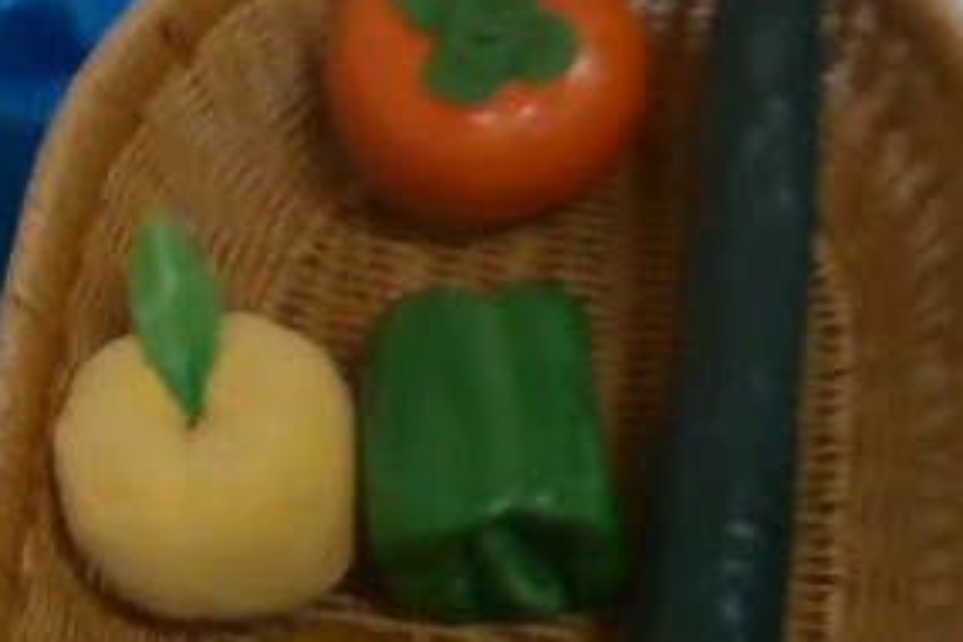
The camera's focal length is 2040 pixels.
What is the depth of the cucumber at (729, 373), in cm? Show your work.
Real size ≈ 3.4 cm
Opposite edges: (672, 365), (803, 384)
Size in the image = √((803 − 672)² + (384 − 365)²) = 132 px
Distance = focal length × real size ÷ size in the image = 2040 × 3.4 ÷ 132 = 52.5 cm
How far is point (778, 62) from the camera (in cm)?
53.6
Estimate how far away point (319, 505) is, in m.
0.502
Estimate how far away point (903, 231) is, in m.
0.572
